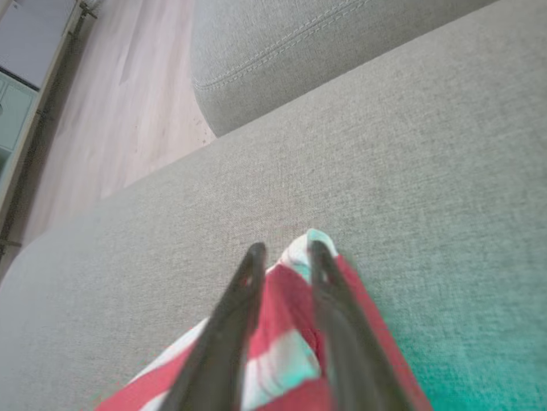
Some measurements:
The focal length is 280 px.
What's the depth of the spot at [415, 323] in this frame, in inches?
3.4 in
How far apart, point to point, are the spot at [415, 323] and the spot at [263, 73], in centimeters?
28.1 cm
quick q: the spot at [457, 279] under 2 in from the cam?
No
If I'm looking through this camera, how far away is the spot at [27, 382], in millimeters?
226 mm
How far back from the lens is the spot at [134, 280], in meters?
0.185 m
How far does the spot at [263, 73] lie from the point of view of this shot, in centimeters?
30.0 cm
